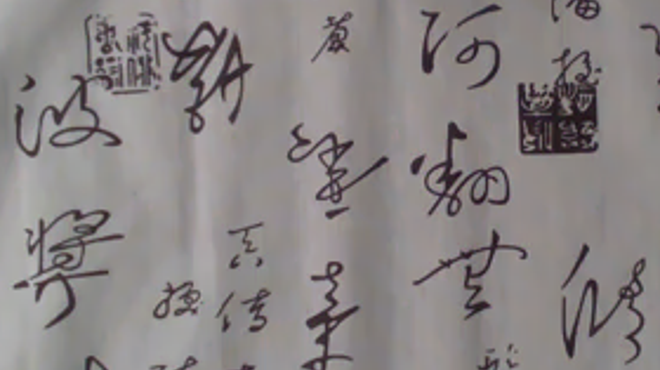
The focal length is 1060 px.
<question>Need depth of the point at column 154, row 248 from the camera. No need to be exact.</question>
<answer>43 centimeters</answer>
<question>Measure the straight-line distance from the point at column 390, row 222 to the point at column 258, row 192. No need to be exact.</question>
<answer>5 centimeters</answer>
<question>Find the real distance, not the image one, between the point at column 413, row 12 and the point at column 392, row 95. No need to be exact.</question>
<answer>3 centimeters</answer>
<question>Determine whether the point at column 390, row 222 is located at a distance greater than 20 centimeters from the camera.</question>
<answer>Yes</answer>
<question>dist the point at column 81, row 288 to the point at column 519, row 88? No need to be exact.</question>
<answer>19 centimeters</answer>
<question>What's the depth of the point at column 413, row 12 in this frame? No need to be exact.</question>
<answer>42 centimeters</answer>
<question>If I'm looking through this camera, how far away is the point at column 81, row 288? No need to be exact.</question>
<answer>43 centimeters</answer>
